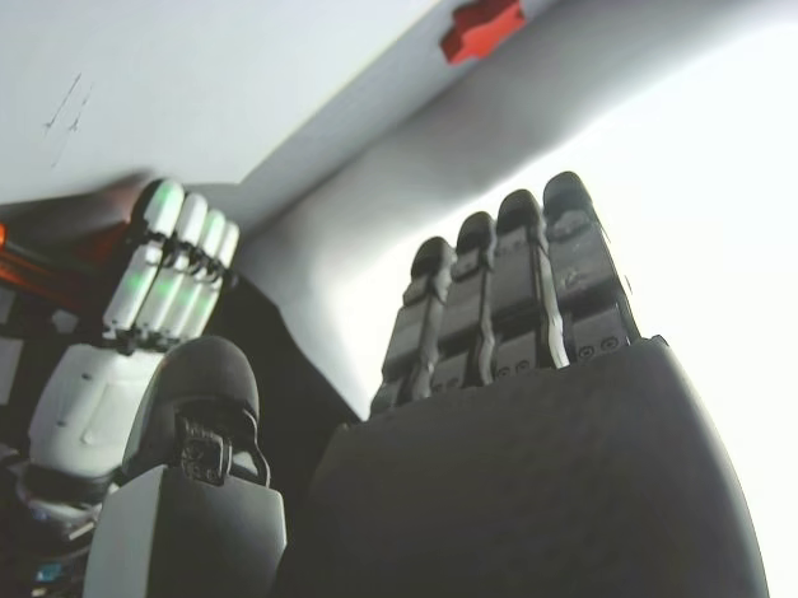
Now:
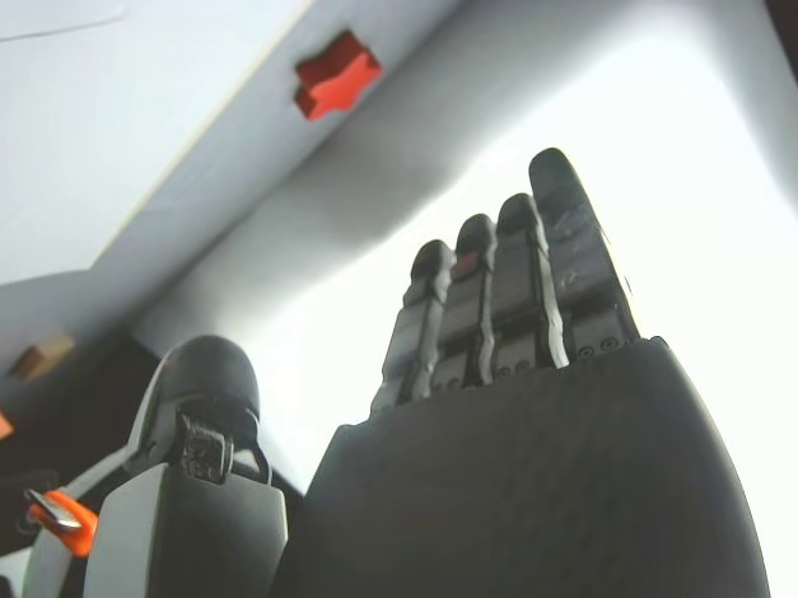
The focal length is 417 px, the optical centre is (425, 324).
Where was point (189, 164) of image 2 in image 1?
[343, 96]
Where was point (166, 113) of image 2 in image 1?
[351, 41]
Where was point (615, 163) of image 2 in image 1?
[734, 136]
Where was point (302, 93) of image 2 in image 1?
[452, 36]
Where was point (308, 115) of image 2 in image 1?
[450, 59]
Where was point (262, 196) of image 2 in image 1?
[376, 141]
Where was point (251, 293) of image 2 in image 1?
[351, 233]
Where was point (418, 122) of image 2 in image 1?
[540, 79]
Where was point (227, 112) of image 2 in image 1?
[390, 48]
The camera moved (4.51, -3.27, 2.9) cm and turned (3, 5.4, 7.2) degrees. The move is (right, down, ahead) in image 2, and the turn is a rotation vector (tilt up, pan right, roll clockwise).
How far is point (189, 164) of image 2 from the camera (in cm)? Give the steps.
Match in image 1: (343, 96)
Lens distortion: small
Corrected for the turn = (343, 96) rotated by (-3, -5.4, -7.2) degrees = (277, 132)
Disparity in x = 277 − 189 = 88 px
Pixels from centre = 277 − 425 = -148 px
Depth = (focal length × move right − pixels from centre × move ahead) / disparity = (417 × 4.51 − (-148) × 2.9) / 88 = (1880.67 − (-429.2)) / 88 = 2309.87 / 88 = 26.2 cm
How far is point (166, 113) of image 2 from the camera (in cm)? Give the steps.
Match in image 1: (351, 41)
Lens distortion: small
Corrected for the turn = (351, 41) rotated by (-3, -5.4, -7.2) degrees = (279, 79)
Disparity in x = 279 − 166 = 113 px
Pixels from centre = 279 − 425 = -146 px
Depth = (focal length × move right − pixels from centre × move ahead) / disparity = (417 × 4.51 − (-146) × 2.9) / 113 = (1880.67 − (-423.4)) / 113 = 2304.07 / 113 = 20.4 cm
